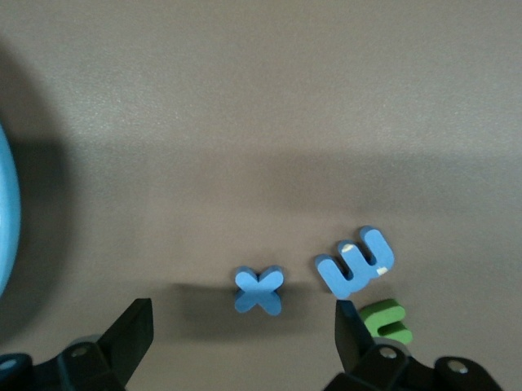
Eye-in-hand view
Distance from the claw tips to the blue cross-shaped letter near (256, 289) is estimated at 18 mm.
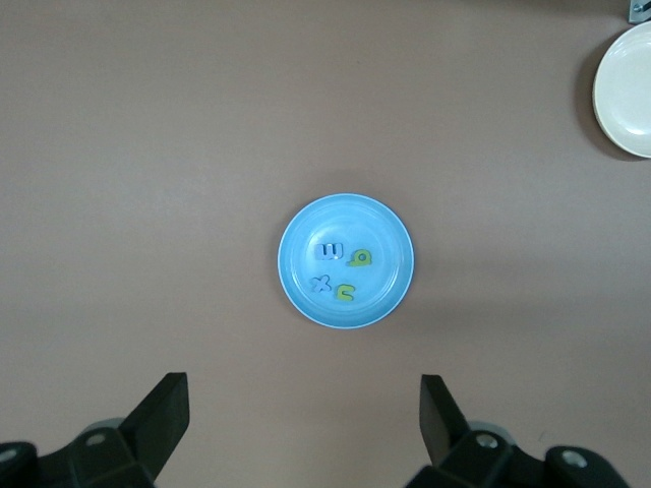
Distance from the claw tips to the blue plate near (347, 249) is estimated at 439 mm.
